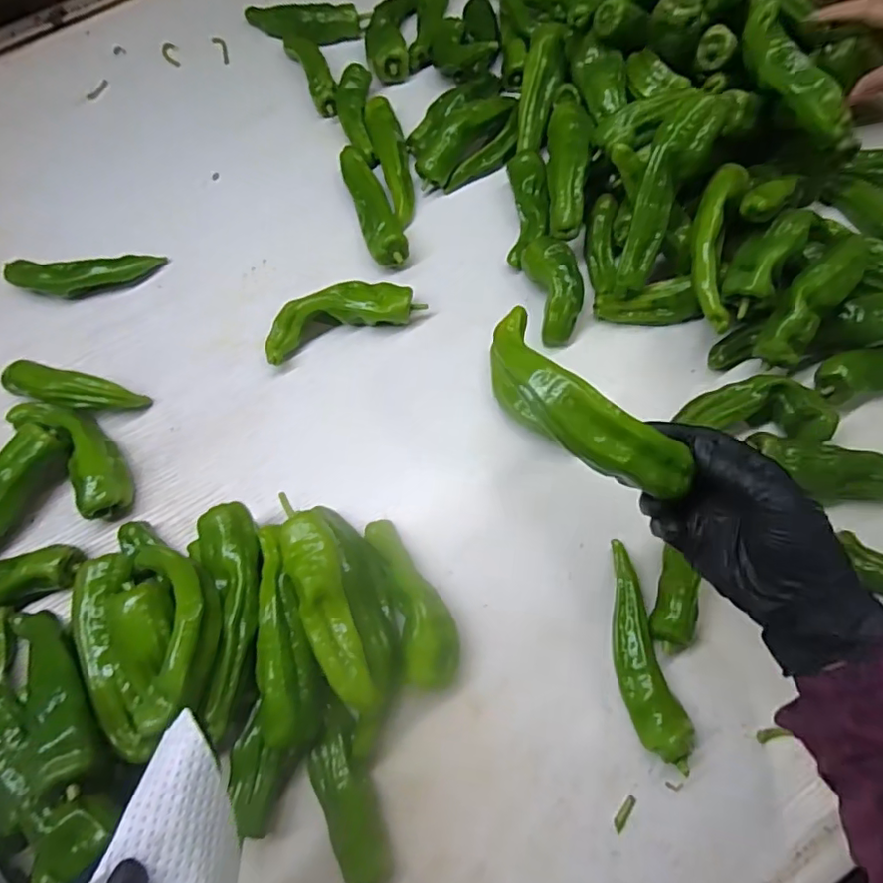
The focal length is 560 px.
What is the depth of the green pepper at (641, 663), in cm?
42.7
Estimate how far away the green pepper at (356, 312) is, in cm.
54.6
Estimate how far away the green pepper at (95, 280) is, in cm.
57.9
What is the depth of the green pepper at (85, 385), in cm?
51.8
